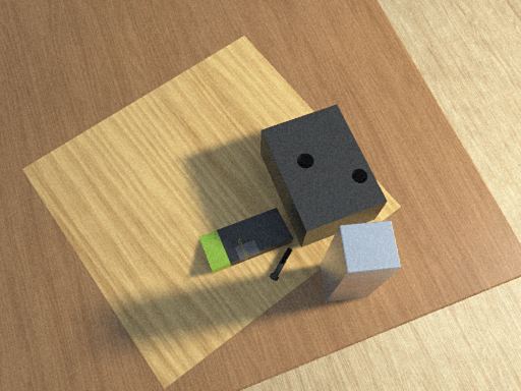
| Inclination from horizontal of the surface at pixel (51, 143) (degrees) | 0 |
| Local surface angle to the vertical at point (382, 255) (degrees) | 90 |
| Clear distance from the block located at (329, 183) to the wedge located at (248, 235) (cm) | 1 |
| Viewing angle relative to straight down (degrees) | 22 |
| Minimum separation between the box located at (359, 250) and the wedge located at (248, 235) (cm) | 5 |
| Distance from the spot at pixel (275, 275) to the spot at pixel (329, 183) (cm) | 14 |
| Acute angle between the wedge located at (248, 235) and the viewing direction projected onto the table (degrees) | 66 |
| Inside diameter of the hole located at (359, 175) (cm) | 2 |
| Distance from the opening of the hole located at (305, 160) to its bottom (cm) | 3 |
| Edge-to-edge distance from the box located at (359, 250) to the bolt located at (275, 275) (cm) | 4 |
